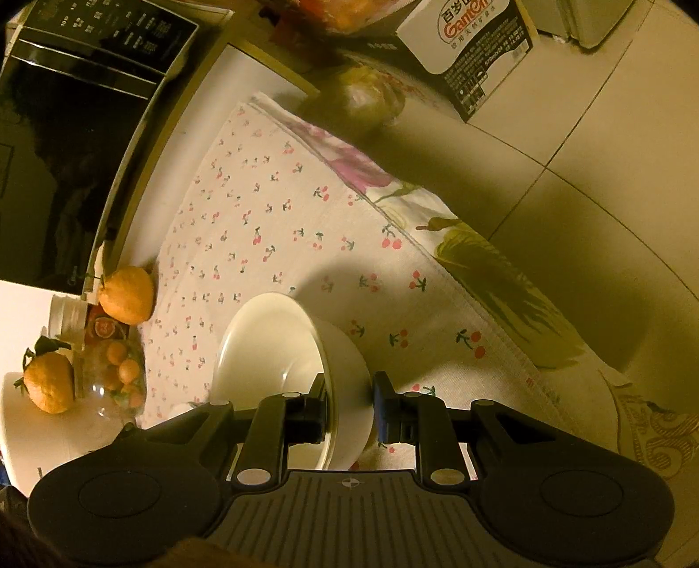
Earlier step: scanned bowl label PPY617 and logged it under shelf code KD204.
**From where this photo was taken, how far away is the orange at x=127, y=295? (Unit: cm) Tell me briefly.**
Looks like 43.2 cm.

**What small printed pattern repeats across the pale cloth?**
The cloth has a repeating print of small red cherries with green leaves.

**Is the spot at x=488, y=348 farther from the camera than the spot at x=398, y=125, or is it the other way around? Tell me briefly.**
The spot at x=398, y=125, I'd say.

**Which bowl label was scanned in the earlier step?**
Label PPY617

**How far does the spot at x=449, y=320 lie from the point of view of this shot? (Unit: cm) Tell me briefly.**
Roughly 16.2 cm from the viewpoint.

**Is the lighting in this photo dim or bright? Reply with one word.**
Dim

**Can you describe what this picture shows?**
A black gripper is positioned at a white bowl on a cherry-patterned cloth, with oranges and a black microwave-like appliance to the left and a tiled floor to the right.

